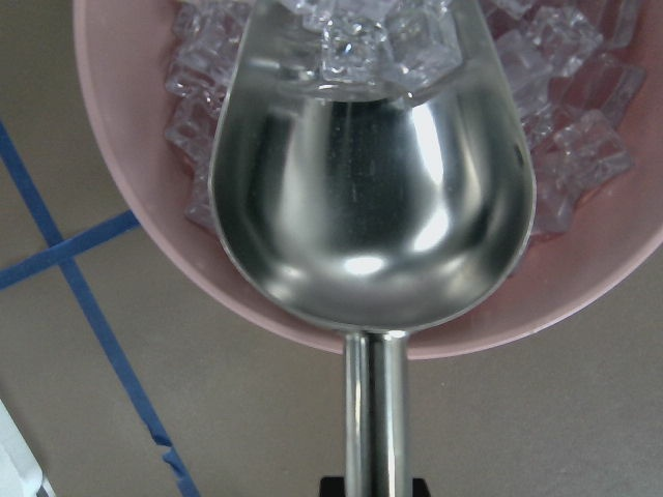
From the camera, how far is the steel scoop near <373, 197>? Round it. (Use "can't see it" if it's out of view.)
Approximately 0.15 meters
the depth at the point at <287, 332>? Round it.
Approximately 0.16 meters
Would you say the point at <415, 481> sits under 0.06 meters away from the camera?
Nope
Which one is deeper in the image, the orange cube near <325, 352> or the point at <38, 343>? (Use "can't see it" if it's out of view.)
can't see it
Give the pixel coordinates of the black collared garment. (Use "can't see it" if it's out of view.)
can't see it
